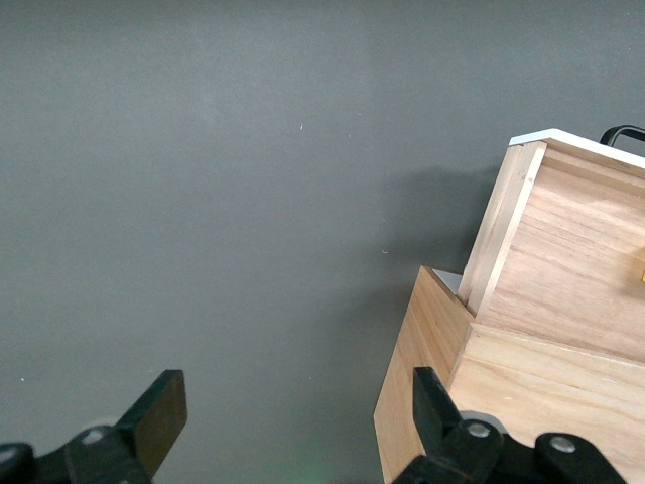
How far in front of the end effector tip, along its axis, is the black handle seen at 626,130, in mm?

Around 225 mm forward.

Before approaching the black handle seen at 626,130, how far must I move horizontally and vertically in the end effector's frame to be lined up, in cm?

Move 30.1 cm right and 15.5 cm up.

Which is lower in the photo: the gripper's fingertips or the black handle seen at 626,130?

In the photo, the gripper's fingertips appear lower than the black handle seen at 626,130.

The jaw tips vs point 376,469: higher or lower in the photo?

The jaw tips are higher in the photo.

